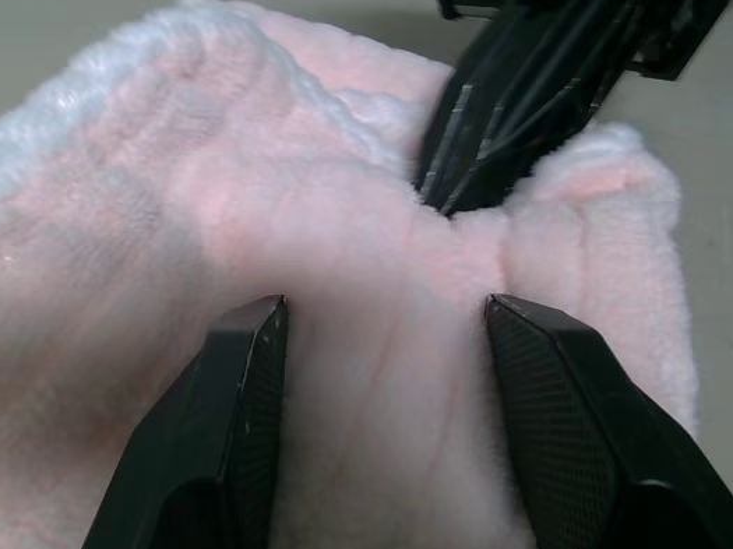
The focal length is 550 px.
(1) Depth of the point at (263, 349) from the viewer?
Solution: Depth: 0.077 m.
(2) I'd like the distance from the camera to the point at (661, 11).
Solution: The point at (661, 11) sits about 0.128 m away.
(3) Between the point at (631, 453) and the point at (563, 9), which is nearer the lens?
Solution: The point at (631, 453), it seems.
